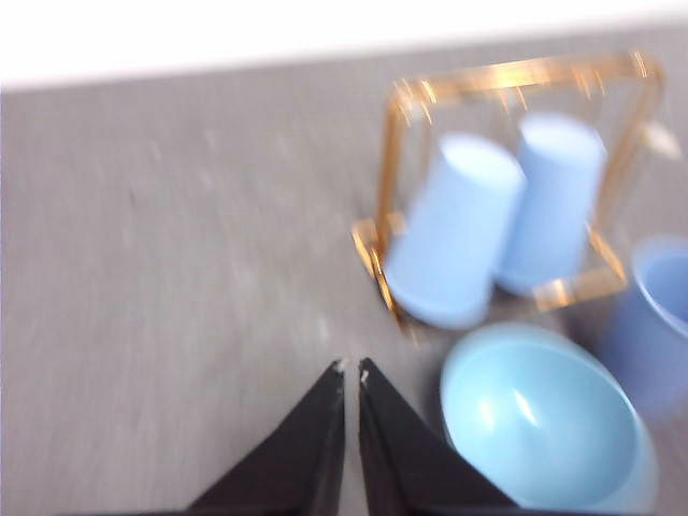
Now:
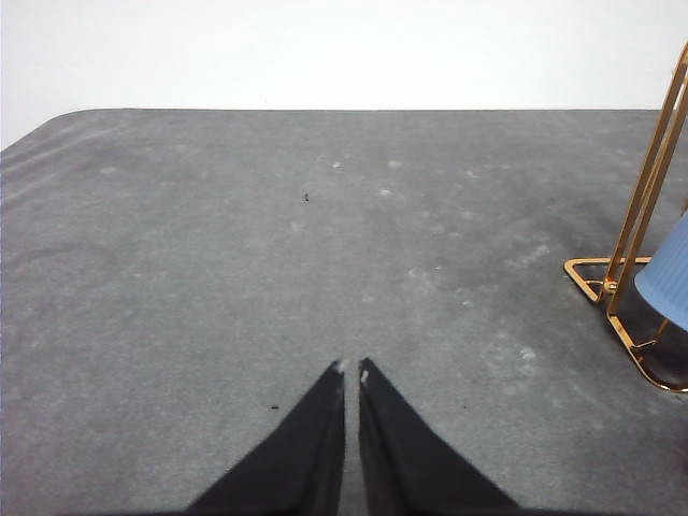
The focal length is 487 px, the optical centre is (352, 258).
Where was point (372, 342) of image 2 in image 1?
[208, 348]
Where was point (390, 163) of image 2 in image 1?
[209, 142]
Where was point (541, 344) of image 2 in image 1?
[333, 314]
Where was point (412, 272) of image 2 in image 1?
[236, 267]
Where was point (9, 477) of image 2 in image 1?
out of view
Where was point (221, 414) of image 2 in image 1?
[97, 435]
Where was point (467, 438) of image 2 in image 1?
[281, 404]
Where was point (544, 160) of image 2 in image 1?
[344, 117]
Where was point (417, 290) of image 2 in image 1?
[241, 284]
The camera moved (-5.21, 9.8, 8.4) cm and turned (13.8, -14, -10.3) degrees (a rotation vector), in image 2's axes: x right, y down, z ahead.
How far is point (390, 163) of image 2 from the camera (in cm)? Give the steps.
Same point in image 1: (209, 142)
Lens distortion: small
Without the rotation = (209, 142) rotated by (-13.8, 14, 10.3) degrees = (345, 252)
Shift in y = 252 - 163 = 89 px
Pixels from centre = 252 - 258 = -6 px
Depth = (focal length × move down - pixels from centre × move ahead) / shift = (487 × 9.8 - (-6) × 8.4) / 89 = (4772.6 - (-50.4)) / 89 = 4823 / 89 = 54.2 cm
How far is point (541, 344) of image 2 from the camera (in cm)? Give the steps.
Same point in image 1: (333, 314)
Lens distortion: small
Without the rotation = (333, 314) rotated by (-13.8, 14, 10.3) degrees = (434, 447)
Shift in x = 434 - 541 = -107 px
Pixels from centre = 434 - 352 = 82 px
Depth = (focal length × move right - pixels from centre × move ahead) / shift = (487 × (-5.21) - 82 × 8.4) / (-107) = (-2537.27 - 688.8) / (-107) = -3226.07 / (-107) = 30.2 cm
